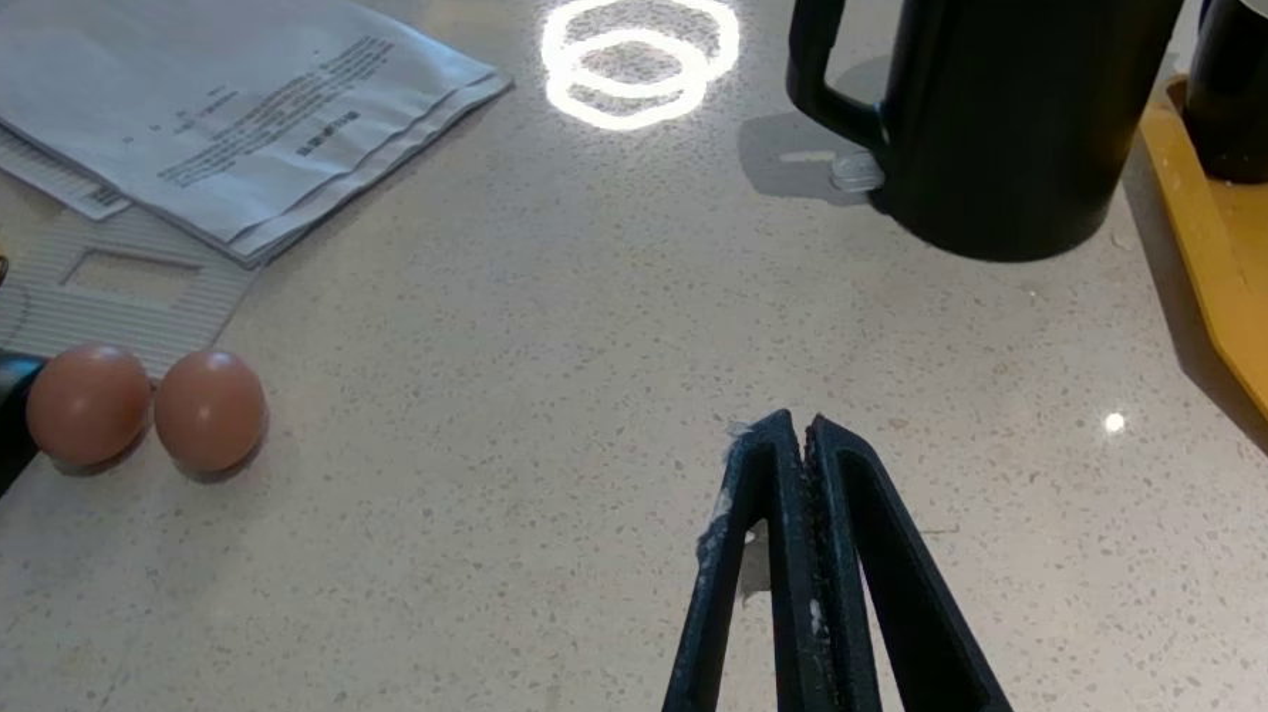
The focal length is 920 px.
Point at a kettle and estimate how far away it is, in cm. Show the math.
Pixel: (994, 134)
Edge pixels: (806, 113), (1140, 113)
Size in pixels = 1140 - 806 = 334 px
Physical size ≈ 16.1 cm
Distance from the camera = focal length · physical size / size in pixels = 920 · 16.1 / 334 = 44.3 cm
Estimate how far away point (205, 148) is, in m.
0.542
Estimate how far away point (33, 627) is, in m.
0.383
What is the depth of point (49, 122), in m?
0.547
